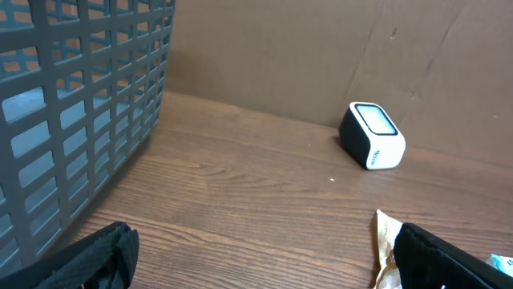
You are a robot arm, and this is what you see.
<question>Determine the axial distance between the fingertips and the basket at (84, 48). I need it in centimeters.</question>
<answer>11.8 cm forward.</answer>
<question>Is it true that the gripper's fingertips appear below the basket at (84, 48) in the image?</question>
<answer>Yes.</answer>
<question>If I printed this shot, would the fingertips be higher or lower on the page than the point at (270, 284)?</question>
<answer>Higher.</answer>
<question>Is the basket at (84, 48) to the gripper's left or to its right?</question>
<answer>left</answer>
